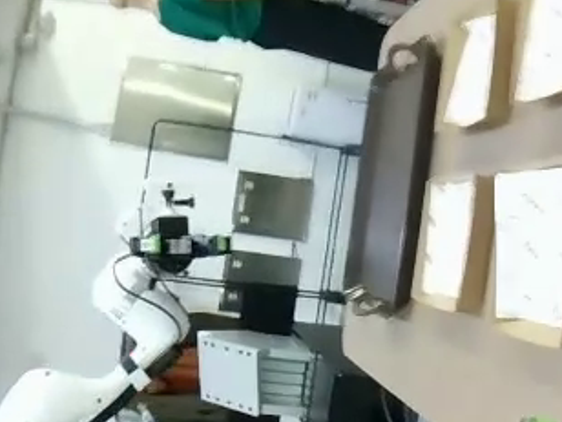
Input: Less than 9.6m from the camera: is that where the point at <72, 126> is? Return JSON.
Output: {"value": true}
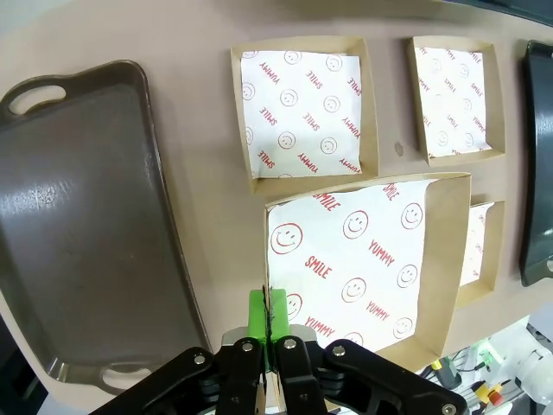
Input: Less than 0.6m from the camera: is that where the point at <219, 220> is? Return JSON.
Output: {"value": true}
